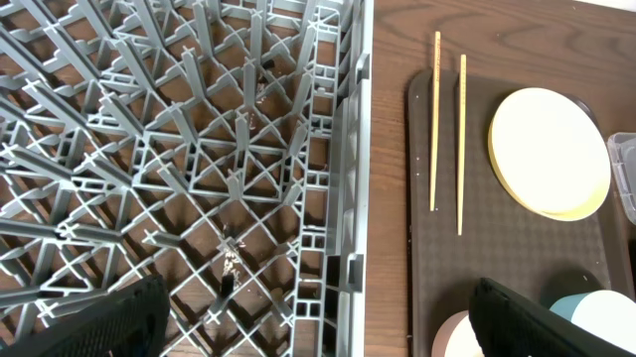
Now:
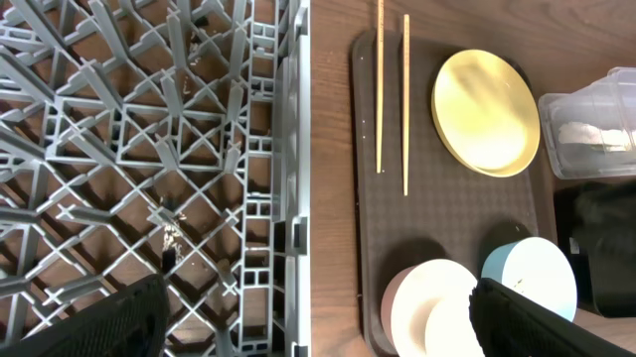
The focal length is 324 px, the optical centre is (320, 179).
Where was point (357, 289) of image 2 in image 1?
[407, 329]
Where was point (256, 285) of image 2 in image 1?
[308, 316]
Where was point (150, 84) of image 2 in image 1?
[222, 121]
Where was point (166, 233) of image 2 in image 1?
[226, 259]
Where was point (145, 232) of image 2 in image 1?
[209, 257]
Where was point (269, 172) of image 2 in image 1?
[325, 205]
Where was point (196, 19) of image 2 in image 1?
[264, 62]
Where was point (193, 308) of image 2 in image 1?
[247, 335]
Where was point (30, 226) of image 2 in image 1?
[115, 245]
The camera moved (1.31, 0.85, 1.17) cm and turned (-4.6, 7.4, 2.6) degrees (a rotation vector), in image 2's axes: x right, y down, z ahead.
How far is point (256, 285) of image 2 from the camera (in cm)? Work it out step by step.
Same point in image 1: (308, 316)
Lens distortion: small
Corrected for the turn = (308, 316) rotated by (4.6, -7.4, -2.6) degrees = (272, 289)
Shift in x = 272 − 256 = 16 px
Pixels from centre = 272 − 320 = -48 px
Depth = (focal length × move right − pixels from centre × move ahead) ÷ shift = (324 × 1.31 − (-48) × 1.17) ÷ 16 = (424.44 − (-56.16)) ÷ 16 = 480.6 ÷ 16 = 30.0 cm
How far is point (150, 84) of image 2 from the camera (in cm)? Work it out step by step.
Same point in image 1: (222, 121)
Lens distortion: small
Corrected for the turn = (222, 121) rotated by (4.6, -7.4, -2.6) degrees = (169, 96)
Shift in x = 169 − 150 = 19 px
Pixels from centre = 169 − 320 = -151 px
Depth = (focal length × move right − pixels from centre × move ahead) ÷ shift = (324 × 1.31 − (-151) × 1.17) ÷ 19 = (424.44 − (-176.67)) ÷ 19 = 601.11 ÷ 19 = 31.6 cm
